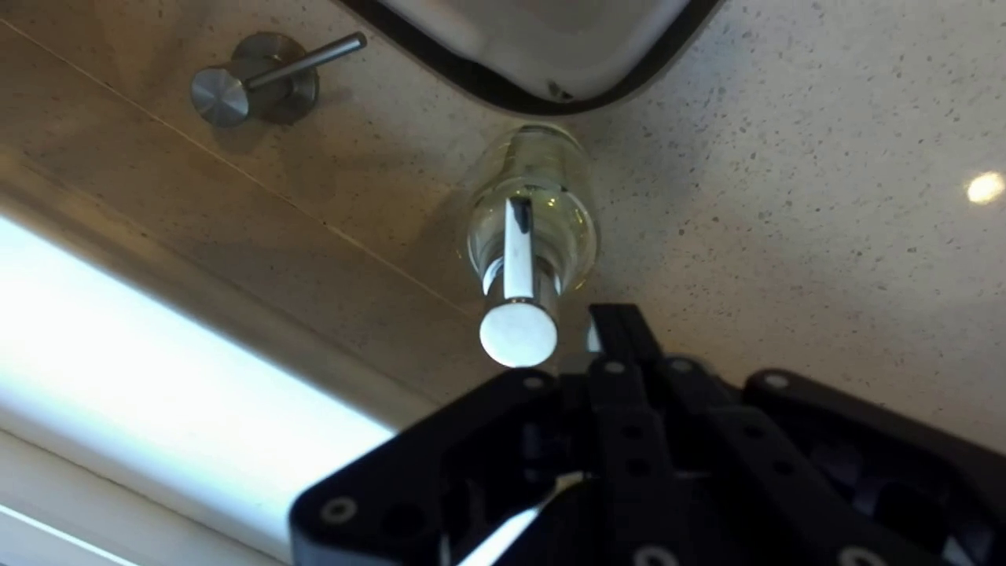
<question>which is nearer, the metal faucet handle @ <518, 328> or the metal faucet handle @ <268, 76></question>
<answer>The metal faucet handle @ <518, 328>.</answer>
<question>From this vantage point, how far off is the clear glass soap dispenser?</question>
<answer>0.226 m.</answer>
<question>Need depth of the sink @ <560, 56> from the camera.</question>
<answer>0.366 m.</answer>
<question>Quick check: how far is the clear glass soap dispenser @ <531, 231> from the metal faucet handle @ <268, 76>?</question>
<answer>0.169 m.</answer>
